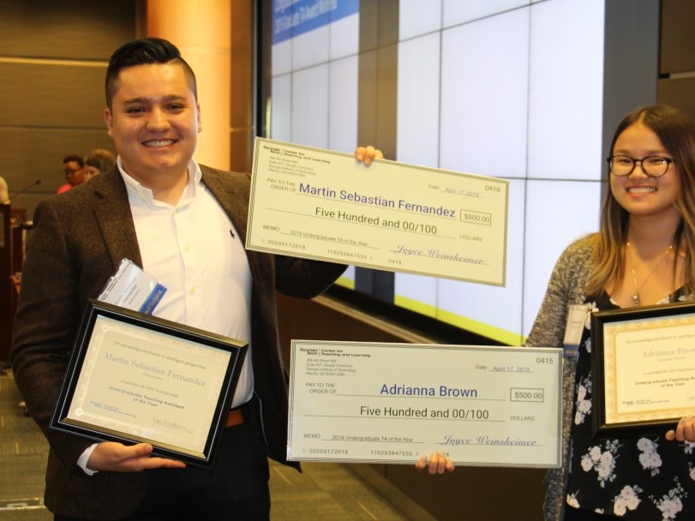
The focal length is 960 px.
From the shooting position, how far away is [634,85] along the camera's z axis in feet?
9.21

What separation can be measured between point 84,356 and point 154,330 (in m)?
0.13

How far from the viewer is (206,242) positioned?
194 cm

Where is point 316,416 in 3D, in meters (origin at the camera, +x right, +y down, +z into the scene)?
(-0.06, 0.32, 1.98)

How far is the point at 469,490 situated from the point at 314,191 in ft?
7.21

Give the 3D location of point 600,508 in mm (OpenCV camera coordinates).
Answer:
(517, 507, 1933)

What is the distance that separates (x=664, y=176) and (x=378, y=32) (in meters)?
3.51

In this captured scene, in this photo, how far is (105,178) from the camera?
196cm

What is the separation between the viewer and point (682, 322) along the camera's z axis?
5.91 ft

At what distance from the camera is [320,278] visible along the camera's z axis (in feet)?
6.95

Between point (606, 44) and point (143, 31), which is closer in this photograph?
point (606, 44)

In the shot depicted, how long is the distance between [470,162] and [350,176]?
2.24 metres

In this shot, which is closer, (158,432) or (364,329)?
(158,432)

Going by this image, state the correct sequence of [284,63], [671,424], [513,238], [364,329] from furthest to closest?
[284,63] > [364,329] > [513,238] > [671,424]

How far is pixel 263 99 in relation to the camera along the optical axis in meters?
7.71

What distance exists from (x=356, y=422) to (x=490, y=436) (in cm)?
28

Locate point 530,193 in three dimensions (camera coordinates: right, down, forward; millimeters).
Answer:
(700, -258, 3637)

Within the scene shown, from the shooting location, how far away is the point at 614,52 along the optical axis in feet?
9.61

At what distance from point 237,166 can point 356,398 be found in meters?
6.07

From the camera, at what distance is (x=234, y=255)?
1.97m

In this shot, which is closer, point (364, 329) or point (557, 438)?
point (557, 438)

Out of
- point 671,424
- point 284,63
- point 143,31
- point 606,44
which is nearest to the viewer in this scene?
point 671,424

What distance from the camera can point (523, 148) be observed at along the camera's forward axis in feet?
12.1
